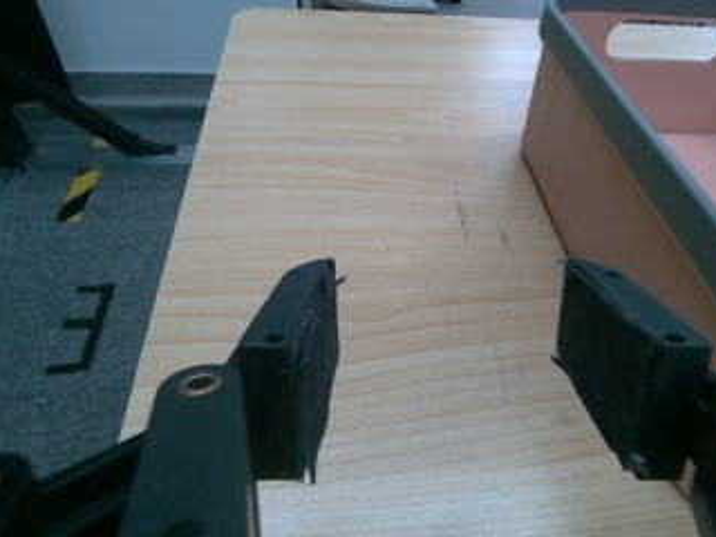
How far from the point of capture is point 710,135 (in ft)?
1.057

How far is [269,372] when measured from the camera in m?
0.071

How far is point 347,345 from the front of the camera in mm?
209

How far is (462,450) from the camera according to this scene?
0.179 m

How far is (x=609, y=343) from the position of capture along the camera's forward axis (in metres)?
0.079

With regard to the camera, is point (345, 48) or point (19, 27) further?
point (19, 27)

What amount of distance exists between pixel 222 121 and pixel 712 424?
314mm

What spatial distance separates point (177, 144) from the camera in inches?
51.15

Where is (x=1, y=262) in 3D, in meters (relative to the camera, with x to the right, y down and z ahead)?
(-0.704, -0.011, 1.019)

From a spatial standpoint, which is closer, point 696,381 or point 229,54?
point 696,381

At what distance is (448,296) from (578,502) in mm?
100

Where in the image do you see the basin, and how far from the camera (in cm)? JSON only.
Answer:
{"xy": [708, 211], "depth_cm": 13.5}

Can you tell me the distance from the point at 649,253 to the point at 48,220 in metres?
1.215

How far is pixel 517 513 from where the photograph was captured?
164mm

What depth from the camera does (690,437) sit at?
0.069 m

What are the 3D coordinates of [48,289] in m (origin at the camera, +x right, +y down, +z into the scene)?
(-0.589, 0.041, 0.975)

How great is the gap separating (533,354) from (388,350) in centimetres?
6.4

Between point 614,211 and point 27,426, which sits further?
point 27,426
